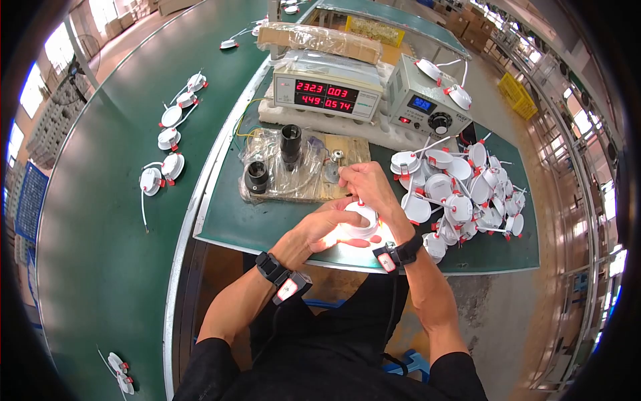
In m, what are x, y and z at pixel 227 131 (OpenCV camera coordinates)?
(-0.227, -0.164, 0.459)

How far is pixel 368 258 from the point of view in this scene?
15.35 inches

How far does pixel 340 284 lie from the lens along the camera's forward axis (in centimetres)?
108.7

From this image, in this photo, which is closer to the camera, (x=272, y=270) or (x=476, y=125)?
(x=272, y=270)

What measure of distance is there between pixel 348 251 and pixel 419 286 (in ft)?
0.518

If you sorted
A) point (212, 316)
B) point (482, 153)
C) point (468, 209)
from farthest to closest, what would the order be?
point (482, 153) → point (468, 209) → point (212, 316)

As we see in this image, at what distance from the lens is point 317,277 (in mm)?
1116

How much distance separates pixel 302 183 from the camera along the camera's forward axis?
406 mm

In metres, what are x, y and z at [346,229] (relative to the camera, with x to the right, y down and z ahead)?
(0.048, 0.056, 0.353)

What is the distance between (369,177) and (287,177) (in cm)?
16.0

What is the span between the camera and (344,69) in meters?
0.356

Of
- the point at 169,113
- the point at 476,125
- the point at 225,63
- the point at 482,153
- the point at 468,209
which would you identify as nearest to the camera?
the point at 468,209

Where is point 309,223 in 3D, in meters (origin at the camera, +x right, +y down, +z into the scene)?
(-0.014, 0.040, 0.322)

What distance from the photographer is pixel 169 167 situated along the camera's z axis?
400mm

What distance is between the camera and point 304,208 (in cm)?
41.7

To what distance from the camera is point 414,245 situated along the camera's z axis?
0.304 meters

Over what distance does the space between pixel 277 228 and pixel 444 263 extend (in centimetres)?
39.4

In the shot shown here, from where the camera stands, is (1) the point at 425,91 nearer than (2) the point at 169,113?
Yes

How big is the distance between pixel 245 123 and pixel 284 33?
250 mm

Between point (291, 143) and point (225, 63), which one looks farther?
point (225, 63)

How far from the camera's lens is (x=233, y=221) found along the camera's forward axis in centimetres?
38.5

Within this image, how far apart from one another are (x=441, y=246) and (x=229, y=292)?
430mm

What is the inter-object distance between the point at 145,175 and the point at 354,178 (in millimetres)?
510
